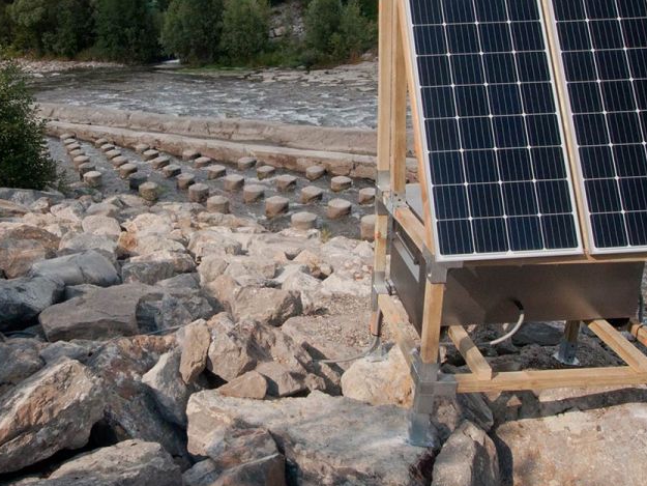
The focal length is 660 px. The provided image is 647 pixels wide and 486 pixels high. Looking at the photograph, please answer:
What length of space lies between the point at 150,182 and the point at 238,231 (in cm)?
568

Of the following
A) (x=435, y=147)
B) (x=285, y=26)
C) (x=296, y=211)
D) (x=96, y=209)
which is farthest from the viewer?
(x=285, y=26)

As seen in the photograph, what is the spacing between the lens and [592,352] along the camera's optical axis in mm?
7096

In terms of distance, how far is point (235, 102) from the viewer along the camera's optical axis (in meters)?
32.3

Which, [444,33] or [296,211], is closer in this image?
[444,33]

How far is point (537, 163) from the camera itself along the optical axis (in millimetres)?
5077

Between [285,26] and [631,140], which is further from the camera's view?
[285,26]

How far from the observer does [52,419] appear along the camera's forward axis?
4372 mm

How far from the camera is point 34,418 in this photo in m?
4.31

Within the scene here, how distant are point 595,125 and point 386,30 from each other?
1.92 m

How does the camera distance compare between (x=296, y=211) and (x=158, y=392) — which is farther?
(x=296, y=211)

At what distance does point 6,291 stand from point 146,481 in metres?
3.29

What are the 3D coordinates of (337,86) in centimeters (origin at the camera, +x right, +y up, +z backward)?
(77, 887, -3672)

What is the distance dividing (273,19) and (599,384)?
191ft

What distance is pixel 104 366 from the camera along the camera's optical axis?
214 inches

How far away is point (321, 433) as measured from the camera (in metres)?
5.15

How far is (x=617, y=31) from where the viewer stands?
535 cm

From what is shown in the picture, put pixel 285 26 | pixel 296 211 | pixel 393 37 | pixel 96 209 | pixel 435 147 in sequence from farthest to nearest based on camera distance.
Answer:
pixel 285 26, pixel 296 211, pixel 96 209, pixel 393 37, pixel 435 147

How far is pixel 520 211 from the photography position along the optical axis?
493 centimetres

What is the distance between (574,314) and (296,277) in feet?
12.3

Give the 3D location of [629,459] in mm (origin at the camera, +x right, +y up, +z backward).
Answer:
(2241, -1576, -5498)

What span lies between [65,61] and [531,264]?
196 feet

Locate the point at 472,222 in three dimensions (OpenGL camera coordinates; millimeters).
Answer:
(1027, 166, -4827)
